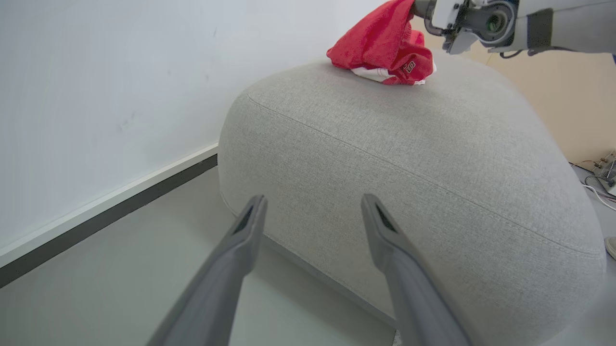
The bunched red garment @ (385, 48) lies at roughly 33 cm from the camera.
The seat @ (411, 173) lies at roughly 27 cm from the camera.
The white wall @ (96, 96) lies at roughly 38 cm from the camera.
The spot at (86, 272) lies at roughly 42 cm from the camera.
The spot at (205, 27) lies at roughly 49 cm from the camera.
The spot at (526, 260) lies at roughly 24 cm from the camera.
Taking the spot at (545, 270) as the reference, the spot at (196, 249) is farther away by 26 cm.
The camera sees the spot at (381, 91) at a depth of 37 cm.
